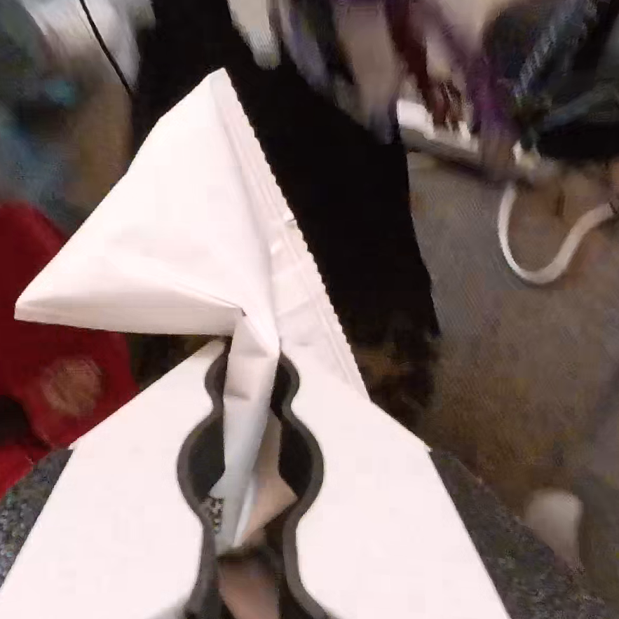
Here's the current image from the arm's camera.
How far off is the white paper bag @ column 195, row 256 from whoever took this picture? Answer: 4.7 in.
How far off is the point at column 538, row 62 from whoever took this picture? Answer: 42.8 in.
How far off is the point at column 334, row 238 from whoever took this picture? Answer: 12.1 in.
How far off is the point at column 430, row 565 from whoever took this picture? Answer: 2.9 in.
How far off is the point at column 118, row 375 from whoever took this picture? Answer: 31.4 in.
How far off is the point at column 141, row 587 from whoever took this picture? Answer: 2.6 in.
